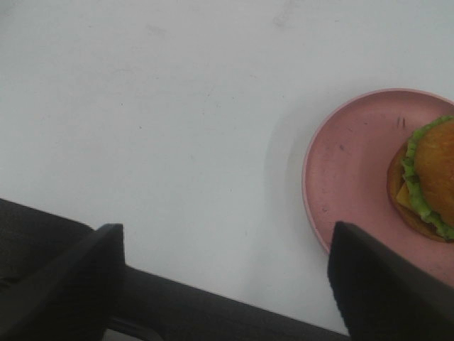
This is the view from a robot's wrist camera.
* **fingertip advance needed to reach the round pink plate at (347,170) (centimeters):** 21.3
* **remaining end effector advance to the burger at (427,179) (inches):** 5.8
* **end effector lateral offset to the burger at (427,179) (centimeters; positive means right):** 15.8
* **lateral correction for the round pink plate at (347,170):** right
